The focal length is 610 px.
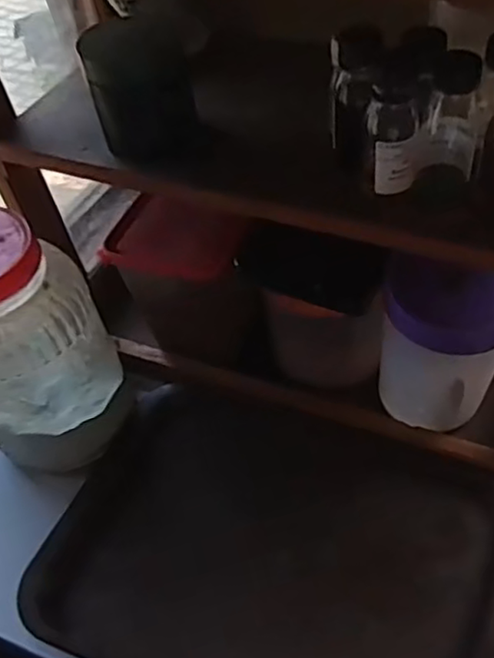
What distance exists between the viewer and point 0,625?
54.8 centimetres

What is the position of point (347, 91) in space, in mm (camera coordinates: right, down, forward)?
(77, -167, 478)

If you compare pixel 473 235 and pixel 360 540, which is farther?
pixel 360 540

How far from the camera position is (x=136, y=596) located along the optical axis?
52.6cm

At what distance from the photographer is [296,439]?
0.593 m

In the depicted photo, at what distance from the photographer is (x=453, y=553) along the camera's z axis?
20.92 inches

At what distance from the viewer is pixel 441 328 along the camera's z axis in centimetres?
51.4

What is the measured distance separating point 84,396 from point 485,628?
450 mm

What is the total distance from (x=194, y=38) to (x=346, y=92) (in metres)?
0.250

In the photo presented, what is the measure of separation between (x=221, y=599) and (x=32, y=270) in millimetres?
324

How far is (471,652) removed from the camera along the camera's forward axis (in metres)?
0.472

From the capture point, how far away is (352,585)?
521 mm

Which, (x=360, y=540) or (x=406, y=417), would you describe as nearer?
(x=360, y=540)

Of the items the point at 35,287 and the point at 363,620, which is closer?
the point at 363,620

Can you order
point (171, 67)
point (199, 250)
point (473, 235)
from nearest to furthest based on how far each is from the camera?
1. point (473, 235)
2. point (171, 67)
3. point (199, 250)

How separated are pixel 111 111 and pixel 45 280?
0.148 m

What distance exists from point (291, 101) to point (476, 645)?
1.689 feet

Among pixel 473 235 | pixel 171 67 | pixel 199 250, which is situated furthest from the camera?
pixel 199 250

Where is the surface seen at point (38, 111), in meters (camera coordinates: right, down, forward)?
(-0.188, -0.192, 0.643)

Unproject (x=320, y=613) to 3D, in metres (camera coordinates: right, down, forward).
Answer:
(0.065, 0.251, 0.503)

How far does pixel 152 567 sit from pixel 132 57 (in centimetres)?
41.6

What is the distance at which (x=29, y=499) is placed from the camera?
63.7cm

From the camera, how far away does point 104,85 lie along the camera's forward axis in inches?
20.99
